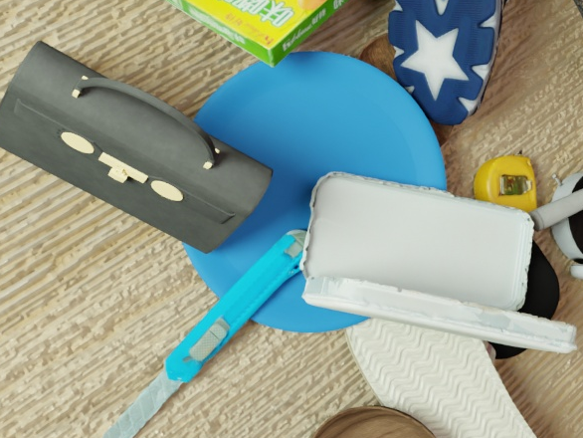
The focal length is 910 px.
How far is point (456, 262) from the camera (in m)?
0.649
